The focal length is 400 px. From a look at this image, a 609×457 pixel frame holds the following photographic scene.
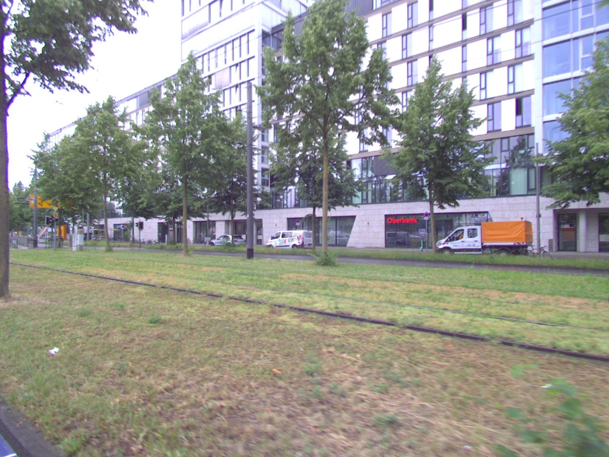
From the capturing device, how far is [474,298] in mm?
8378

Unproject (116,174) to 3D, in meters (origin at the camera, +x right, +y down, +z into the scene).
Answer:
(-13.67, -3.78, 28.24)

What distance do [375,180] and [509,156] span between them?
42.4ft

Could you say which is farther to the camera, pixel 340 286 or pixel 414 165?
pixel 414 165

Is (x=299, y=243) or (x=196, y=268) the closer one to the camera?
(x=196, y=268)

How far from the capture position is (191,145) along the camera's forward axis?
22.9 metres

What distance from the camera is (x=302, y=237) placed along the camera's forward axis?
116ft

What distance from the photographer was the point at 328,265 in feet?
52.7

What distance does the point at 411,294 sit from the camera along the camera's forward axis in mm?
8681

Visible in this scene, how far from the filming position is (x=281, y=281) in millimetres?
10886

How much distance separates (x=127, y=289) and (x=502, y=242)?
74.4 feet

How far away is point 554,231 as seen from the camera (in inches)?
1306

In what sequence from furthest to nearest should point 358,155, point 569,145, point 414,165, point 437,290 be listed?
point 358,155 → point 414,165 → point 569,145 → point 437,290

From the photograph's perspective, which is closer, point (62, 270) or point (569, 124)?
point (62, 270)

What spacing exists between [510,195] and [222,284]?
32.1 meters

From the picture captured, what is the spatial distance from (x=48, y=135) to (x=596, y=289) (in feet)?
133

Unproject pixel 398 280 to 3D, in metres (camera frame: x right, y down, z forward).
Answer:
(2.62, 1.43, 11.23)

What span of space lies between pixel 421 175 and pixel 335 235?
21.6 meters

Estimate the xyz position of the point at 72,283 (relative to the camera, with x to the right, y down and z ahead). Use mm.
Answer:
(-6747, 1554, 11296)

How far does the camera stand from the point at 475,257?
23363 mm

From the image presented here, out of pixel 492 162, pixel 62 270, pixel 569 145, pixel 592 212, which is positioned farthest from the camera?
pixel 592 212

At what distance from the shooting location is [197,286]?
1017 cm

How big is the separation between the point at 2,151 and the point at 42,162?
105ft
